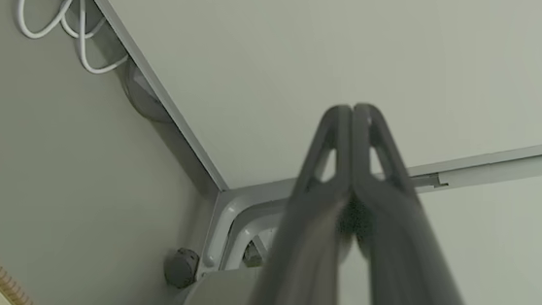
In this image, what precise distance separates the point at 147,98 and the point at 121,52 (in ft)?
0.296

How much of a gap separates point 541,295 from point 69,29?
107.8 cm

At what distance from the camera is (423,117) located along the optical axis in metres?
0.765

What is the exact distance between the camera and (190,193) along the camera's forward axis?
3.239 ft

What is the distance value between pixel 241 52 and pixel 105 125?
24.6cm

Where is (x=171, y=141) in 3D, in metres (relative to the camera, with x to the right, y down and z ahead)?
(-0.182, -0.024, 0.954)

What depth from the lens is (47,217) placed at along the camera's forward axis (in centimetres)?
69.4

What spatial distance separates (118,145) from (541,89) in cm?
68.8

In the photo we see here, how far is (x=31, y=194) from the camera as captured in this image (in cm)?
67.7

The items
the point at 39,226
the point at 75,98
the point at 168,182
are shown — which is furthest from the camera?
the point at 168,182

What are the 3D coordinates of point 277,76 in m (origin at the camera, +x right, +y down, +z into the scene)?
(0.011, -0.122, 0.764)

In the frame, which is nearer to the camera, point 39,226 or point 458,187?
point 39,226

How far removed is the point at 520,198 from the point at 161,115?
0.685 meters

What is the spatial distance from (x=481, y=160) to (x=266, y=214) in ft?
1.379

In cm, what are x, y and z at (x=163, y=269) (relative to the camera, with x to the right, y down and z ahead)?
(-17.4, 19.4, 88.4)

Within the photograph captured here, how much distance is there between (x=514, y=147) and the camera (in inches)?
30.44

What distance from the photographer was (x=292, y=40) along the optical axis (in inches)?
28.11

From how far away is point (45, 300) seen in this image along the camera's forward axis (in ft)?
2.202

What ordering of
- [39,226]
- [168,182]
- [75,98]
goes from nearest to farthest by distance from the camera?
1. [39,226]
2. [75,98]
3. [168,182]

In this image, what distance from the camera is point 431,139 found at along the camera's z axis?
2.605 feet

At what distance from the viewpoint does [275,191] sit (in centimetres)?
94.4

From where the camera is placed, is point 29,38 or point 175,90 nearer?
point 29,38
